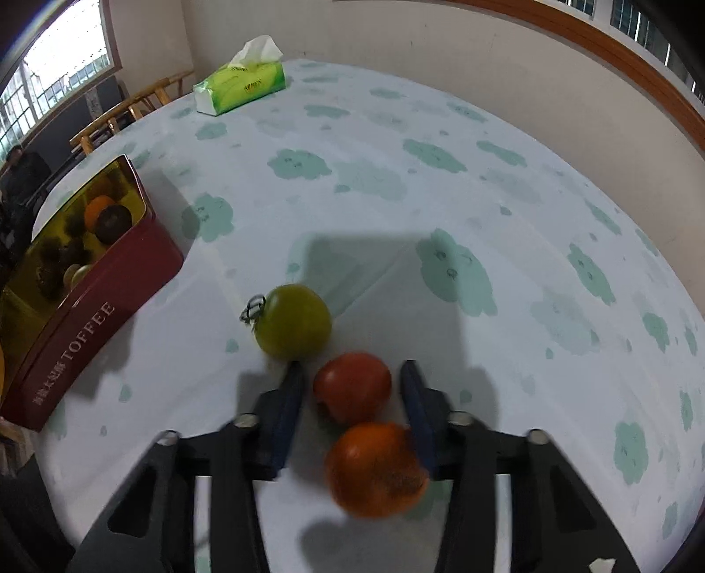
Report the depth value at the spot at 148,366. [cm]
Its depth is about 12.8 cm.
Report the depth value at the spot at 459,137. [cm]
Its depth is about 26.0 cm.
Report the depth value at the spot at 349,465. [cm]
Its depth is about 8.3 cm.
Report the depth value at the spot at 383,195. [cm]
Its depth is about 19.7 cm.
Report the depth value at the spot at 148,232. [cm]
Its depth is about 12.5 cm.
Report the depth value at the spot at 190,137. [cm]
Its depth is about 27.1 cm.
